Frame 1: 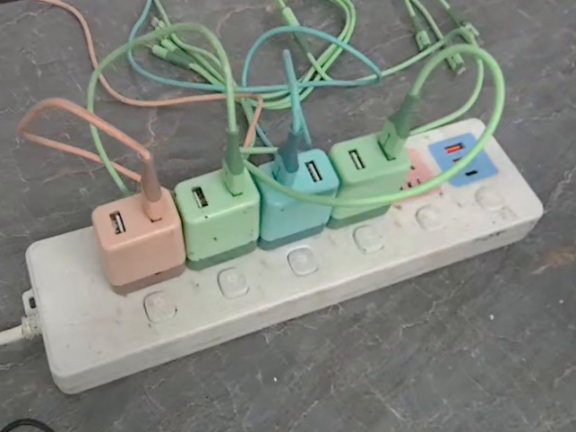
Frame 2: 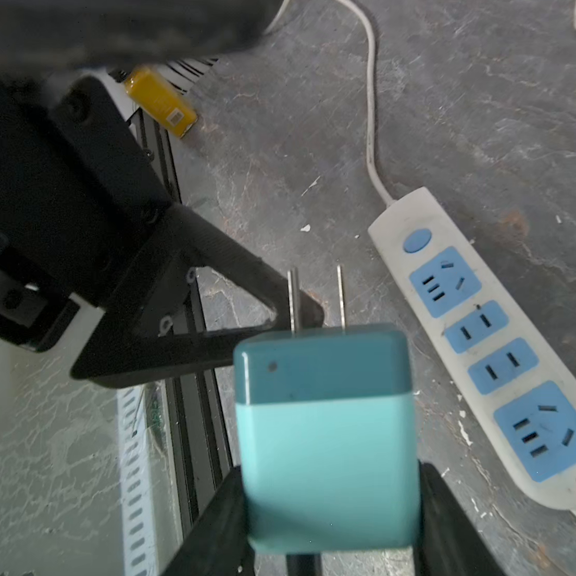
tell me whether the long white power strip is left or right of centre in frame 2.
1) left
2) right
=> 2)
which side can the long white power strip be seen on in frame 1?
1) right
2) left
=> 2)
